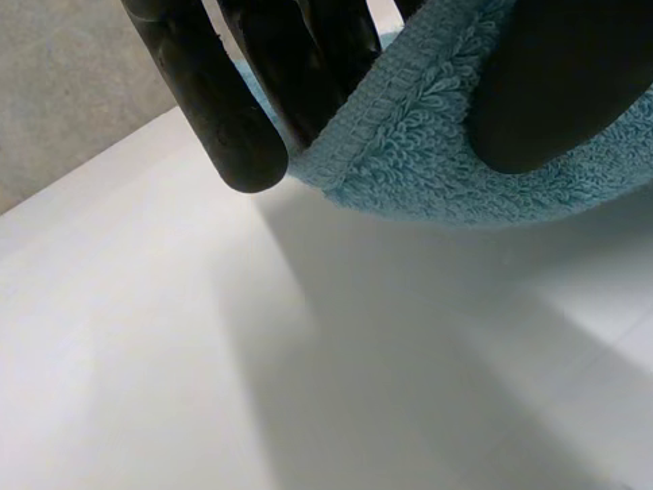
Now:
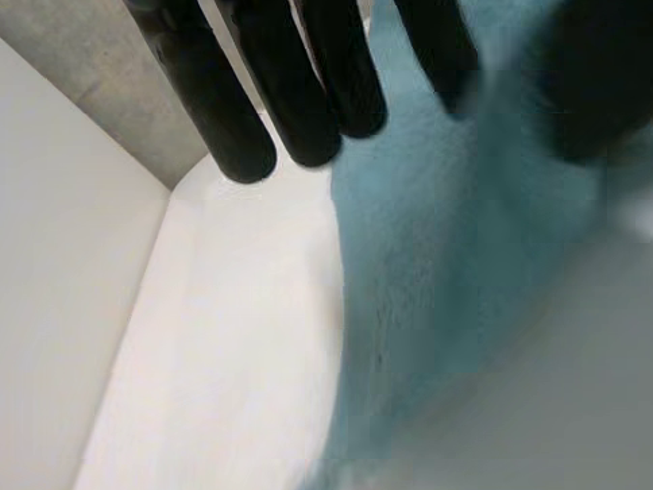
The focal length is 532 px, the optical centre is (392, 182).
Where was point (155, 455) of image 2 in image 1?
out of view
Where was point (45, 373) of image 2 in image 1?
out of view
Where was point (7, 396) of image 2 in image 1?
out of view
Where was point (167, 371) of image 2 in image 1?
out of view
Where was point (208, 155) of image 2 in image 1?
out of view
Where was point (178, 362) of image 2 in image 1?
out of view
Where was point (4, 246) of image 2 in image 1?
out of view
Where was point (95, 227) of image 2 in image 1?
out of view
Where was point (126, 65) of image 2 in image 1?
out of view
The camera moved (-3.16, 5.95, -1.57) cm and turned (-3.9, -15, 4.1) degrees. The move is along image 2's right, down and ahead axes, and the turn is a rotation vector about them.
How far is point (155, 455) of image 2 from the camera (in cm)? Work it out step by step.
Same point in image 1: out of view, so can't triangulate
Depth by eye ≈ 23.4 cm
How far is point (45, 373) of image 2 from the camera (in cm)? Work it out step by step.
Same point in image 1: out of view, so can't triangulate
Depth by eye ≈ 29.7 cm
